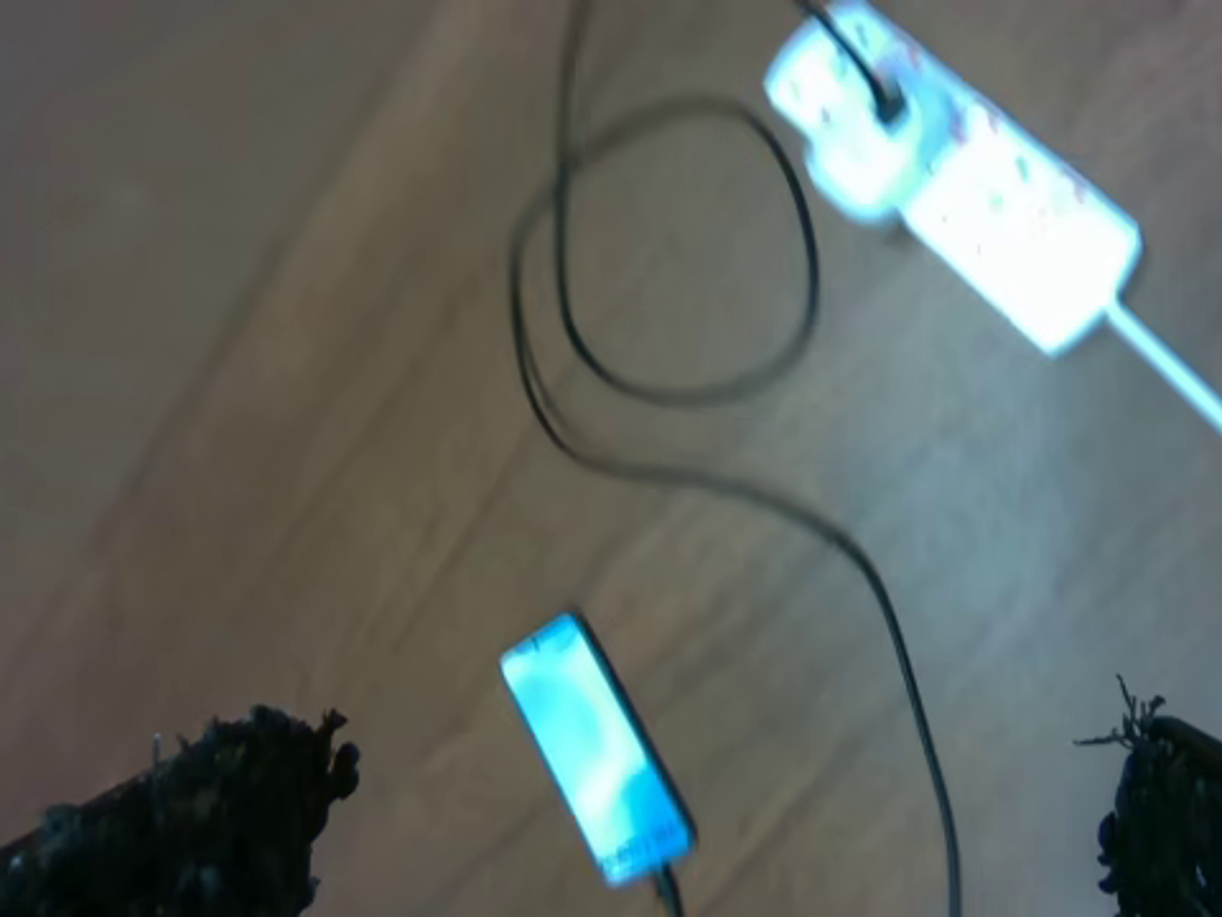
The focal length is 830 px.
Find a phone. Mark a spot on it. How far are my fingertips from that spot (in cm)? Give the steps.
Where the fingertips would meet: at (728, 758), depth ≈ 9.5 cm
Phone: at (576, 711), depth ≈ 52.4 cm
Forward = object depth - fingertip depth = 52.4 - 9.5 = 42.9 cm
Right of the fingertips ≈ -9.8 cm
Down from the fingertips ≈ 12.8 cm
Total distance = √(forward² + right² + down²) = √(42.9² + (-9.8)² + 12.8²) = 45.8 cm
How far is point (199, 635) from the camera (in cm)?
69.4
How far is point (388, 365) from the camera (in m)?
0.593
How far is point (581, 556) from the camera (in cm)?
52.7
